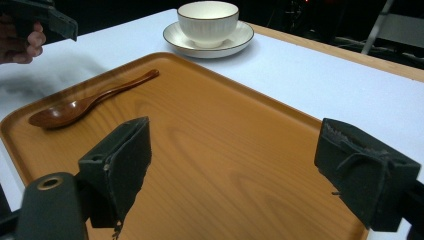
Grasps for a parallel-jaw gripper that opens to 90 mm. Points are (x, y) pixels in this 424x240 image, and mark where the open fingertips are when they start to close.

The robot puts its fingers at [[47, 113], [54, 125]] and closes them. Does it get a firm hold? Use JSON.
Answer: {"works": false, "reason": "finger_hits_object"}

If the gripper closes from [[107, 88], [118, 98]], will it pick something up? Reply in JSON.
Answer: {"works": true}

